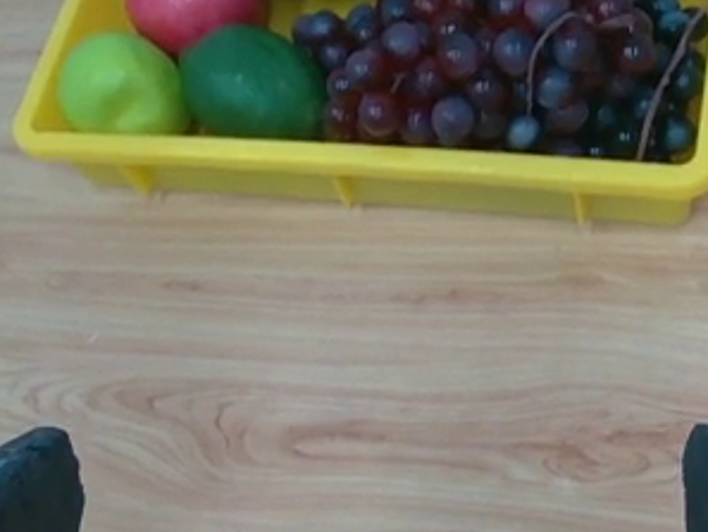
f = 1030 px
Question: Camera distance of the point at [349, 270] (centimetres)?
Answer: approx. 54.1 centimetres

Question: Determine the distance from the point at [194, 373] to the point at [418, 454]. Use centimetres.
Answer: approx. 13.1 centimetres

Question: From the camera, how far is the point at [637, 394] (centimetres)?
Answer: approx. 46.7 centimetres

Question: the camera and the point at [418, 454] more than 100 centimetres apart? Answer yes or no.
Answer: no

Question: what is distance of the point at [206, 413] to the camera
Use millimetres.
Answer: approx. 525 millimetres

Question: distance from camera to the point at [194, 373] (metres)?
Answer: approx. 0.538 metres

